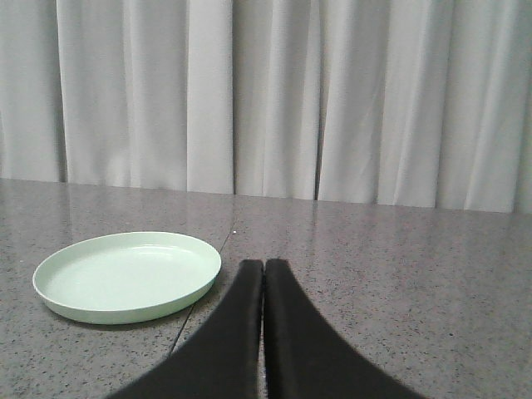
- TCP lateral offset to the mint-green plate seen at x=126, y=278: left 148 mm
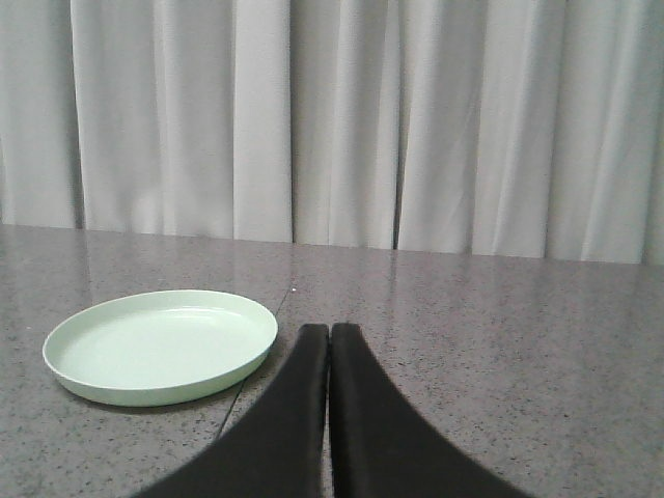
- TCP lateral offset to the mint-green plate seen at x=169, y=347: left 139 mm
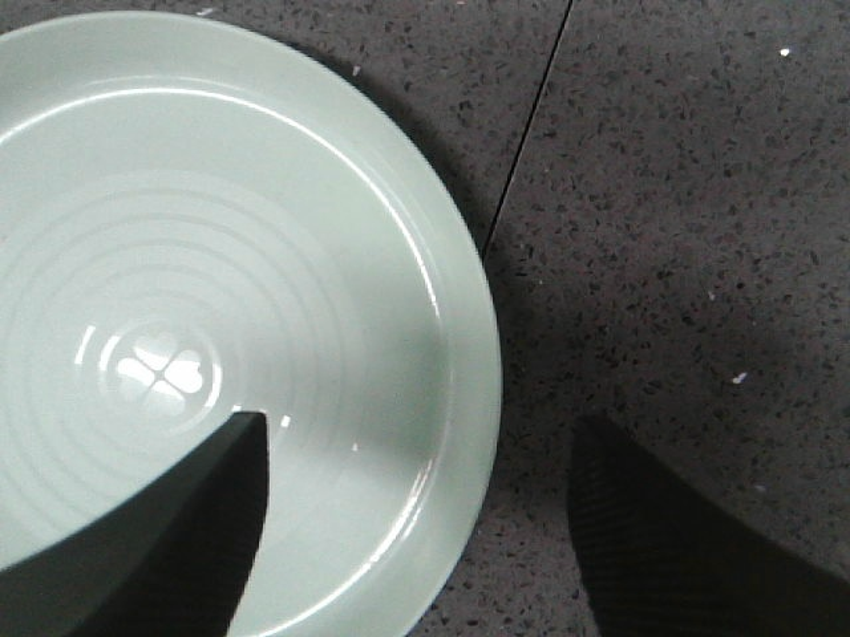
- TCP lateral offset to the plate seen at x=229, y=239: left 55 mm
